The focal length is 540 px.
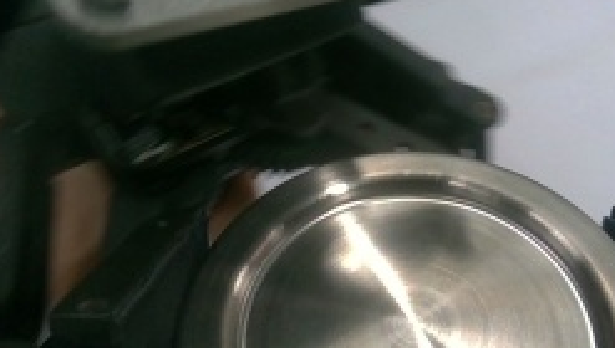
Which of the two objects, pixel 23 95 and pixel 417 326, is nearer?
pixel 417 326

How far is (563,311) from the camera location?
0.072 meters

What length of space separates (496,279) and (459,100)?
6.3 cm

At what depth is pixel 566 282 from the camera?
7.4cm

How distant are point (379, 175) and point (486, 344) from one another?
0.100 feet

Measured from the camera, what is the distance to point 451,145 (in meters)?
0.134

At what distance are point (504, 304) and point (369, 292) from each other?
0.019 meters

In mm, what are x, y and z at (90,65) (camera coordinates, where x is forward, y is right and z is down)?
(104, -39, -20)

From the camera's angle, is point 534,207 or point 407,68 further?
point 407,68

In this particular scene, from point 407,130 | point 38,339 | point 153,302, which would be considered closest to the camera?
point 153,302

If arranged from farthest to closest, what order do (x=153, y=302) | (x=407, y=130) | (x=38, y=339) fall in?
(x=407, y=130) > (x=38, y=339) > (x=153, y=302)

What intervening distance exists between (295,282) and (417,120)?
0.225 ft

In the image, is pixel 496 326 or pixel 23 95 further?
pixel 23 95

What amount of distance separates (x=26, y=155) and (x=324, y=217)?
0.055 meters

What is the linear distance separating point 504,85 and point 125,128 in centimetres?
34.7

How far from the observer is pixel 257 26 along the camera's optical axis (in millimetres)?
80

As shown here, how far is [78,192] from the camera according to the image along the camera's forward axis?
0.113 m

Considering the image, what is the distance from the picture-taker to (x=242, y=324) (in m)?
0.075

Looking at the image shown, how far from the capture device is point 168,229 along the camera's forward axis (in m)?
0.082

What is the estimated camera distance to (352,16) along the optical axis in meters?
0.088

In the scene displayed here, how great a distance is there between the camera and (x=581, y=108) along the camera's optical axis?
1.210 feet

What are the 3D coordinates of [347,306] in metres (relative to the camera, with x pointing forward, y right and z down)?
(0.076, 0.006, 0.019)

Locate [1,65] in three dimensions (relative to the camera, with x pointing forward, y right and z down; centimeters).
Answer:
(10.4, -5.5, -1.9)
